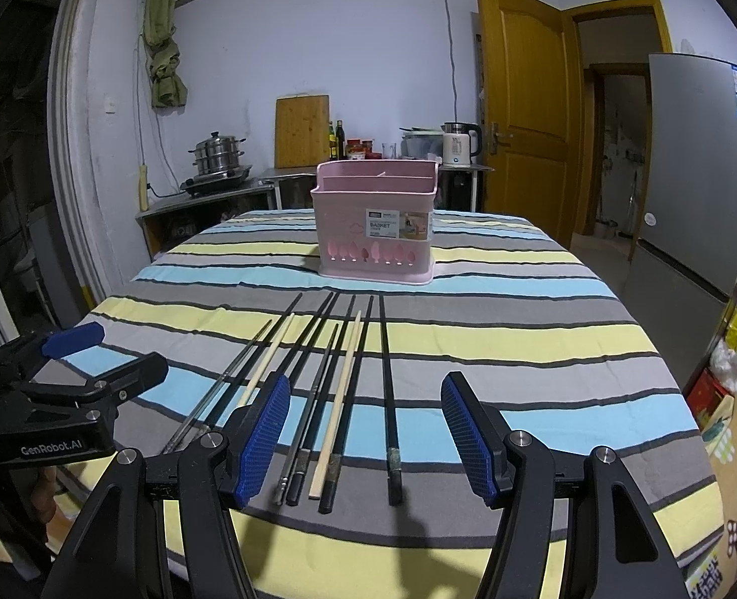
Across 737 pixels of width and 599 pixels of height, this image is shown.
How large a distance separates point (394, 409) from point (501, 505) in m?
0.148

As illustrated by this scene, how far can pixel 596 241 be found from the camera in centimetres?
257.2

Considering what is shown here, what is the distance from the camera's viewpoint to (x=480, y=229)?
0.525 m

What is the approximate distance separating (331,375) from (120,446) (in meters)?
0.185

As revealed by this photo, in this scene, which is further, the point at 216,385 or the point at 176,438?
the point at 216,385

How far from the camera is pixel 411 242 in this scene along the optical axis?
344mm

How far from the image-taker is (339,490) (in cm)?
15.3

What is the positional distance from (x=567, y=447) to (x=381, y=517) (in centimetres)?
13.0

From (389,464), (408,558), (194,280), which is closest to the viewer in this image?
(408,558)

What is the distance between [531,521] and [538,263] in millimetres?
419

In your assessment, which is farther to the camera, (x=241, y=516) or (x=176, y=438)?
(x=176, y=438)

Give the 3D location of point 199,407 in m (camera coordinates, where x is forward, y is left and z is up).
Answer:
(0.204, 0.131, -0.084)

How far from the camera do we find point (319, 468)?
165 mm

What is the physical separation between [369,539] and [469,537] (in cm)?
5.3

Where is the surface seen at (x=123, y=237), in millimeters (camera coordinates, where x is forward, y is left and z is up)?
(1075, 1129, 289)

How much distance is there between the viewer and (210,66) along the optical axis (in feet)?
4.129

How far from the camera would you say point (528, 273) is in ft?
1.207

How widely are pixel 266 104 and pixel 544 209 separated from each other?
6.005ft

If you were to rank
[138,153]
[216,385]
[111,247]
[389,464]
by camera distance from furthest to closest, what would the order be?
[138,153] > [111,247] > [216,385] > [389,464]

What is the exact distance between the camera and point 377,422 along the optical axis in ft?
0.648

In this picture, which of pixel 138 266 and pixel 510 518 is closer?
pixel 510 518

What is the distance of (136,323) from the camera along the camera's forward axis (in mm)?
304

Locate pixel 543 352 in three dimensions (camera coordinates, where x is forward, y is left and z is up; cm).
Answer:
(24.3, -15.6, -4.7)
